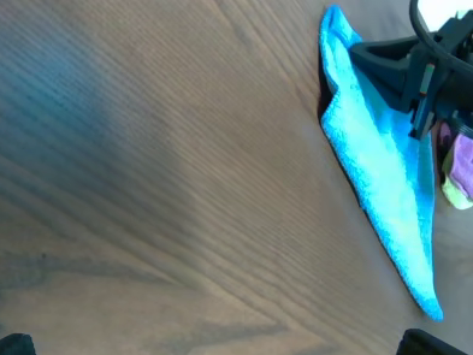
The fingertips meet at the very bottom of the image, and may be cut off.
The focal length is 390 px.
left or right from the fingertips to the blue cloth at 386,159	right
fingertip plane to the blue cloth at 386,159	0.314 m
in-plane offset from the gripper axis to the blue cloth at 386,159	right: 0.183 m, down: 0.055 m
